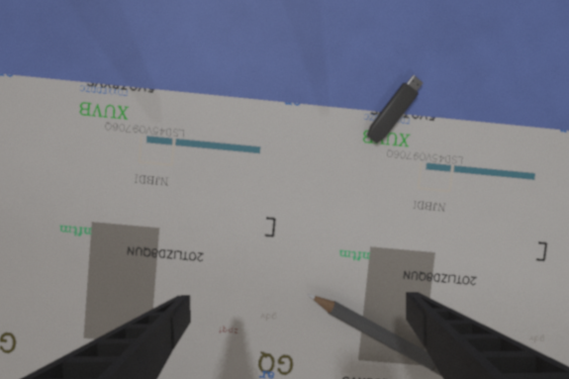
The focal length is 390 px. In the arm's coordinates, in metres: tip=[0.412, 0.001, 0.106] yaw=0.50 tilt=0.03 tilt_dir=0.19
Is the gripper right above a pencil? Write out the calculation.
Pencil: pixel (376, 331)
Spot straight below the gripper: (293, 256)
Gap right in the picture: about 0.049 m
Gap up in the picture: about -0.046 m
Picture right, in the arm's axes = (cos(yaw), sin(yaw)) = (cos(0.50), sin(0.50)) = (0.878, 0.479)
Picture up, in the arm's axes = (-sin(yaw), cos(yaw)) = (-0.479, 0.878)
Move = gap right * picture right + gap up * picture up = 0.049 * (0.878, 0.479) + (-0.046) * (-0.479, 0.878) = (0.065, -0.017) m
New position = tip + move = (0.412, 0.001) + (0.065, -0.017) = (0.477, -0.016) m
Distance to move = sqrt(0.065^2 + (-0.017)^2) = 0.067 m
Lined up (within 0.02 m)? 0.067 >= 0.02, so no
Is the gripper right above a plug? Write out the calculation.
Plug: pixel (394, 109)
Spot straight below the gripper: (293, 256)
Gap right in the picture: about 0.062 m
Gap up in the picture: about 0.088 m
Picture right, in the arm's axes = (cos(yaw), sin(yaw)) = (cos(0.50), sin(0.50)) = (0.878, 0.479)
Picture up, in the arm's axes = (-sin(yaw), cos(yaw)) = (-0.479, 0.878)
Move = gap right * picture right + gap up * picture up = 0.062 * (0.878, 0.479) + 0.088 * (-0.479, 0.878) = (0.012, 0.107) m
New position = tip + move = (0.412, 0.001) + (0.012, 0.107) = (0.424, 0.108) m
Distance to move = sqrt(0.012^2 + 0.107^2) = 0.108 m
Lined up (within 0.02 m)? 0.108 >= 0.02, so no
